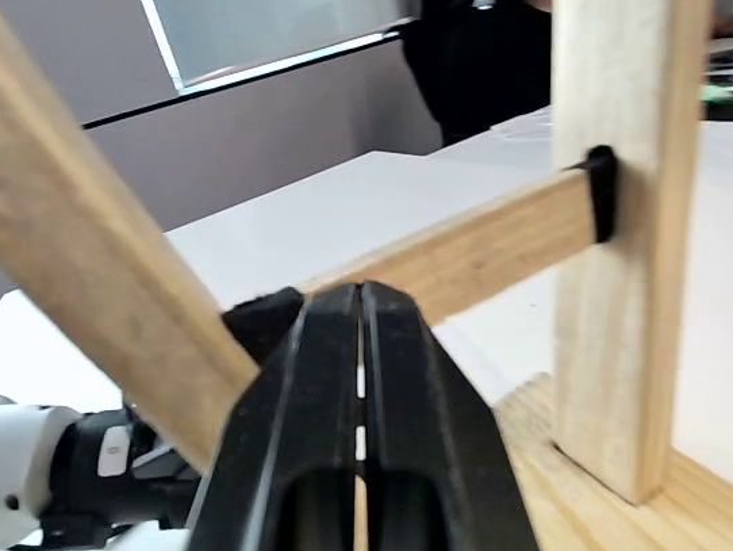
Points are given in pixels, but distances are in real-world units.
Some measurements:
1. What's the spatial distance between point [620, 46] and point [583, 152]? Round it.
3 cm
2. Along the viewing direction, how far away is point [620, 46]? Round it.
12 cm
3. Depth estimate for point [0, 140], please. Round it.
8 cm
